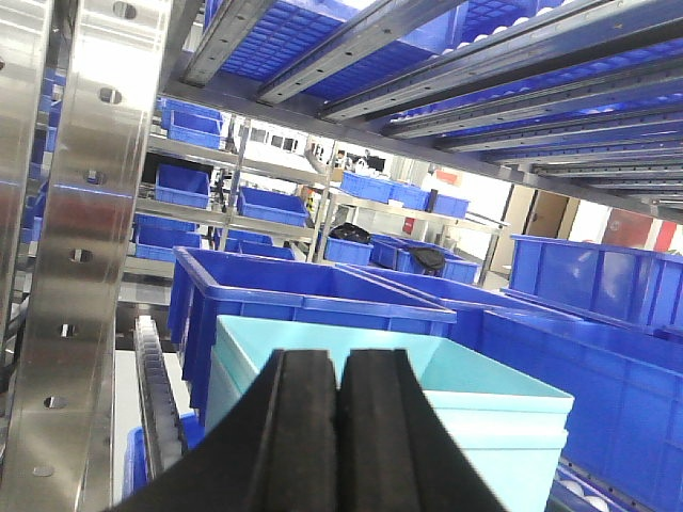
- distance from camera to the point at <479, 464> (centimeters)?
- about 48.7 cm
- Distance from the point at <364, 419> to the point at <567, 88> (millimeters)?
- about 793 mm
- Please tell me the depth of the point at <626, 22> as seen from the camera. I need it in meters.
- about 0.497 m
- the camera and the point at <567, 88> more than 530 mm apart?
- yep
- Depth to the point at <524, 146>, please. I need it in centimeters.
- about 122.3 cm
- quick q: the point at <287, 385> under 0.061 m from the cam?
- nope
